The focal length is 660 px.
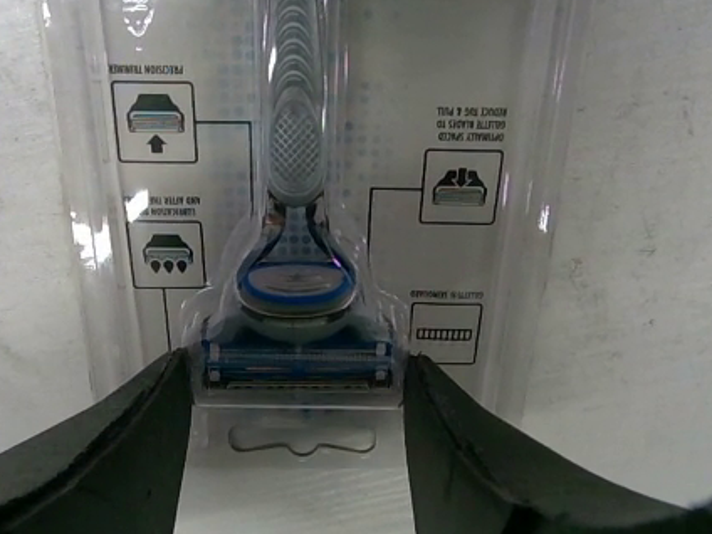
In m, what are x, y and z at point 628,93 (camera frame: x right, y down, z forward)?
(0.054, -0.034, 0.134)

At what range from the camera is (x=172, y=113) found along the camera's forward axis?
5.09 inches

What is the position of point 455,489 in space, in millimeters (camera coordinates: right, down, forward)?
(11, 26, 75)

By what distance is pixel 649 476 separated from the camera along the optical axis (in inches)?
6.88

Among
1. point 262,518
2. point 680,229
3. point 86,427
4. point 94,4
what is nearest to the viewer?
point 86,427

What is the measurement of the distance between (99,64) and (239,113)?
0.03m

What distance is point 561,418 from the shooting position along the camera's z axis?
16.6 cm

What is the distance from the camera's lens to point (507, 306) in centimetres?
15.2

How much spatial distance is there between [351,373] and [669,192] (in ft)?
0.26

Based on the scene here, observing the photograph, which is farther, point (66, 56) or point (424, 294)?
point (424, 294)

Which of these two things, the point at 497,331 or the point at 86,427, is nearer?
the point at 86,427

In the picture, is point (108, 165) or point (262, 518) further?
point (262, 518)

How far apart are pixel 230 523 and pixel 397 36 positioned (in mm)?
128

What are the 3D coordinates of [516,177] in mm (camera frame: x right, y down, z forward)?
(33, -19, 140)

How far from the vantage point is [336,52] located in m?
0.13

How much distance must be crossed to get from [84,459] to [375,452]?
9.4cm

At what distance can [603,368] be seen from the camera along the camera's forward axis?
0.526ft

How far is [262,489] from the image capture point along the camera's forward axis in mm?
169

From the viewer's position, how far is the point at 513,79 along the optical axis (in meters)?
0.13

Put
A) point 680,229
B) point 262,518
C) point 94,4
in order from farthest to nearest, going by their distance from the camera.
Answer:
point 262,518 > point 680,229 > point 94,4

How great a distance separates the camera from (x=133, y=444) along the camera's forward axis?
3.69 inches

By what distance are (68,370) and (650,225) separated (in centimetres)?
13.6

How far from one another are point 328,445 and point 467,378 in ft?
0.12
